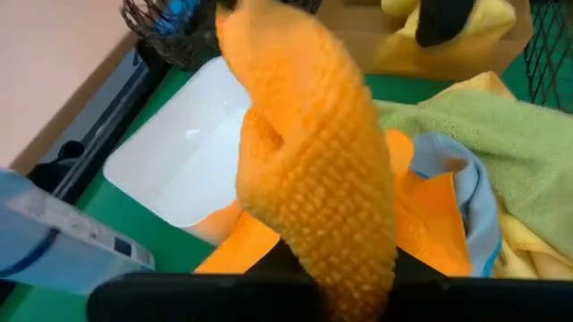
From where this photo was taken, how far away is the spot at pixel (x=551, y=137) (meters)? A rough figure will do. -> 0.22 meters
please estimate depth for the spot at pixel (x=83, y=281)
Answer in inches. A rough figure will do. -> 9 inches
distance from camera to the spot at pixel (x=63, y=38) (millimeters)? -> 591 millimeters
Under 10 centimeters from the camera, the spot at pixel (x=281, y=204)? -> Yes
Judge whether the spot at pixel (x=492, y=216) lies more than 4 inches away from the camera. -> Yes
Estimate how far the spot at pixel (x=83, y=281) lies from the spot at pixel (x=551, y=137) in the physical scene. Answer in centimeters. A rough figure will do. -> 38 centimeters
